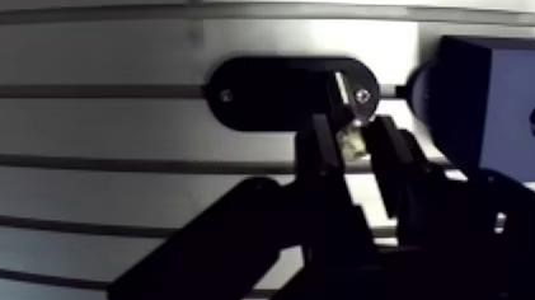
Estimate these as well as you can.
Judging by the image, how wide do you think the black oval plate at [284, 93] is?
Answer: ~4.5 centimeters
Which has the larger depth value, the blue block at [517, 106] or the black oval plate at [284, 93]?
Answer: the black oval plate
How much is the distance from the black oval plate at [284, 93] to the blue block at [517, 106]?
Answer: ~13.4 centimeters
